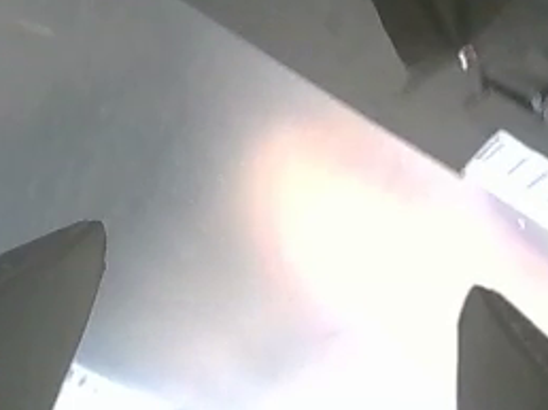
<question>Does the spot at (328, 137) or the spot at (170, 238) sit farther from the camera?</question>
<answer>the spot at (170, 238)</answer>
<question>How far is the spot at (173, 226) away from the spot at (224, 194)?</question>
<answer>about 43 millimeters</answer>
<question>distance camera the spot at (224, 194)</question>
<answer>about 412 millimeters</answer>
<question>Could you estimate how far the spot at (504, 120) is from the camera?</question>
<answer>about 338 millimeters</answer>
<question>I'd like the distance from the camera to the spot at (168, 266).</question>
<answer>about 472 millimeters</answer>
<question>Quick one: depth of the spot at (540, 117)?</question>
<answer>about 328 millimeters</answer>
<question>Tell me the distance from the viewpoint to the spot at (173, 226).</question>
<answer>about 441 millimeters</answer>
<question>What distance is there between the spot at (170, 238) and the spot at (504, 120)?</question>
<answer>about 192 millimeters</answer>
